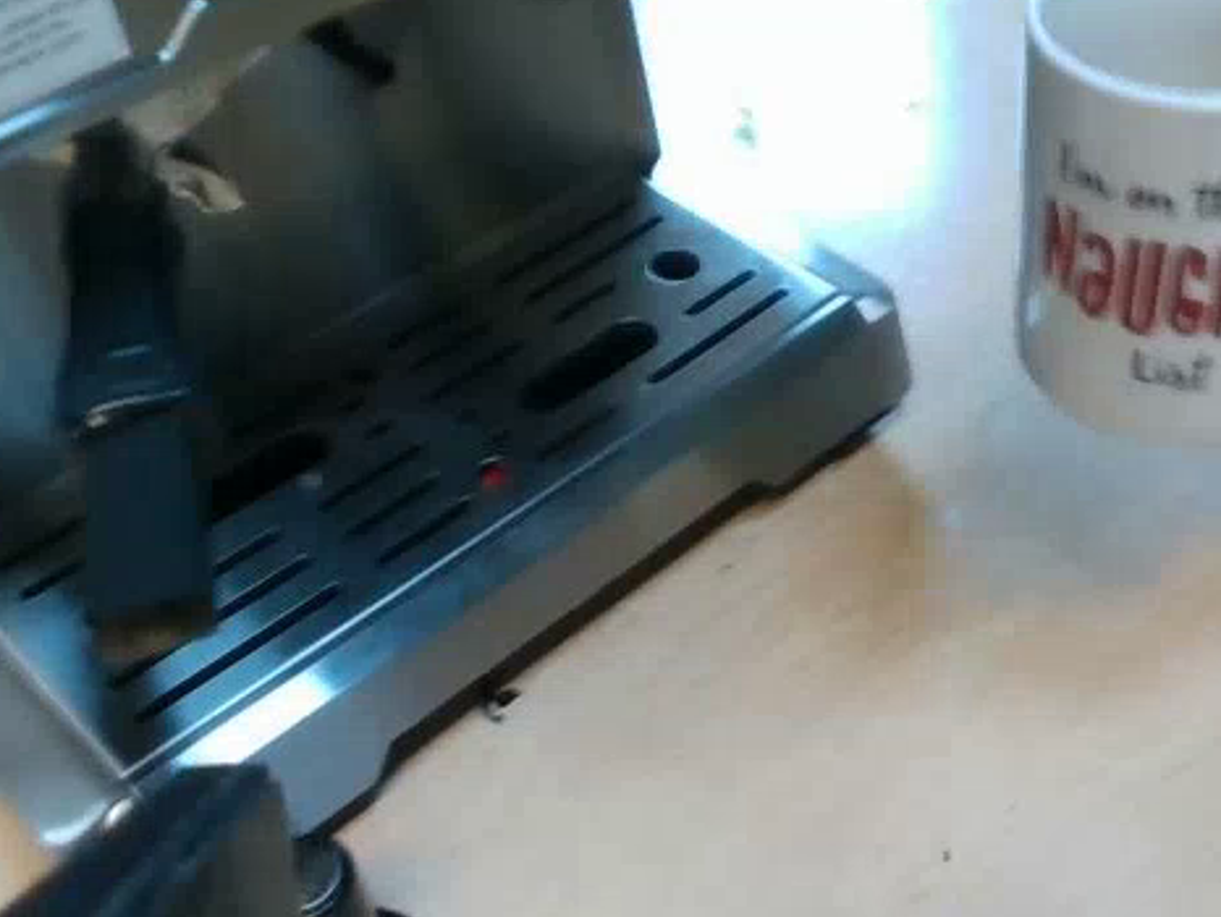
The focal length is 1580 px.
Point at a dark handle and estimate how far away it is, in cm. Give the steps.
Position in the image: (129, 425)
Edges: (58, 398), (188, 384)
Size in the image = √((188 − 58)² + (398 − 384)²) = 131 px
Real size ≈ 2.4 cm
Depth = focal length × real size / size in the image = 1580 × 2.4 / 131 = 28.9 cm
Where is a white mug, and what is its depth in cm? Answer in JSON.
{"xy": [1214, 176], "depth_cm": 33.5}
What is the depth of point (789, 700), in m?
0.50
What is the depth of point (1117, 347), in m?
0.38
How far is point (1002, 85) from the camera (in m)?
0.74
